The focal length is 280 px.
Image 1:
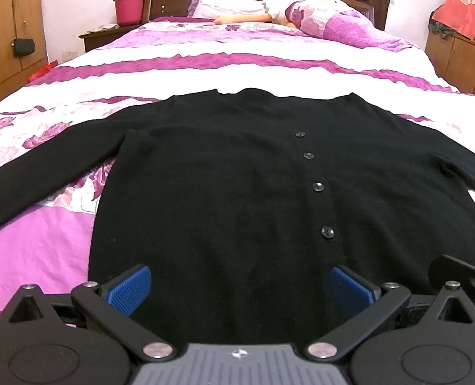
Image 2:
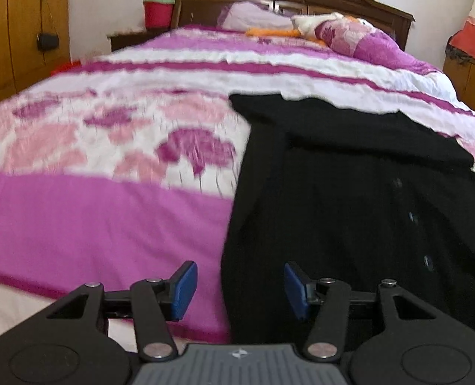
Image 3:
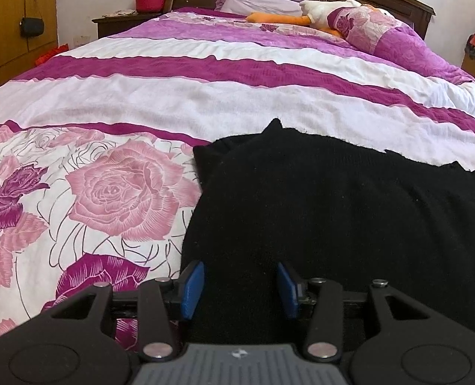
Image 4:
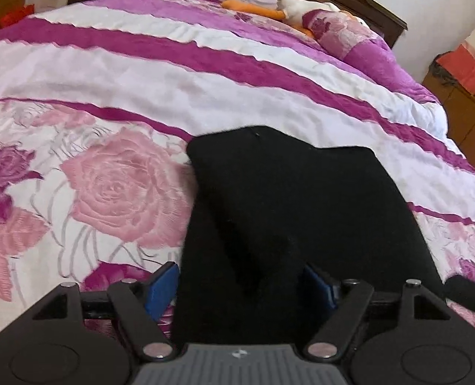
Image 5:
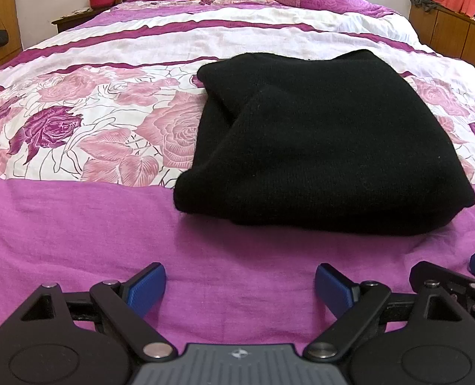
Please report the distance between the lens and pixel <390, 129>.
17.3 cm
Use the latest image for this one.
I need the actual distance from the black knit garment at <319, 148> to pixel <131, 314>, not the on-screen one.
13.4 cm
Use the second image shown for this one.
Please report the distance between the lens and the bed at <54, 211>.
22.4 cm
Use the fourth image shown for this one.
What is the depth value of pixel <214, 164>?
21.5 cm
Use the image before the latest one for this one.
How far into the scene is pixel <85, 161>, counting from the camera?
20.3 cm
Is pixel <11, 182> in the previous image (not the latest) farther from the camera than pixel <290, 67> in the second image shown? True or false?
false
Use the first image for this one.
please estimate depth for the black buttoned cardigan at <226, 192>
27.4 cm
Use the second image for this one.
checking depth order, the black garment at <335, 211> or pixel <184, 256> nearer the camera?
pixel <184, 256>
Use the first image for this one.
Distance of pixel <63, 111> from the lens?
44.5 cm
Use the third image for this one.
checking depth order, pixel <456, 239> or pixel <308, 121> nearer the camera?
pixel <456, 239>
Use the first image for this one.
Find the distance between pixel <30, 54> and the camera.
170.7 cm
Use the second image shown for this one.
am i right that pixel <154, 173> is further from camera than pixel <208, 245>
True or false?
true
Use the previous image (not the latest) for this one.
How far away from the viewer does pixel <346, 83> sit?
66.3 cm
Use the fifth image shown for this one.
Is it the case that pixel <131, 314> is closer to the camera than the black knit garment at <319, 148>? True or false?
true
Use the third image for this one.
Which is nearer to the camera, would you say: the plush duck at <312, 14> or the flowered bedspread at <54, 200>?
the flowered bedspread
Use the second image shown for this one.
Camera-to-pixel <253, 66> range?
71.9 cm
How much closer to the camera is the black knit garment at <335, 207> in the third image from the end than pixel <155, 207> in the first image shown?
6.1 cm
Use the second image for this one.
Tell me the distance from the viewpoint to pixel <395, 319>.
6.5 cm
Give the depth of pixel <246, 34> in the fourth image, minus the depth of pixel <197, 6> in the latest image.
-26.4 cm
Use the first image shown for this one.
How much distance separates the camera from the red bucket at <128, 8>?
163.2 cm
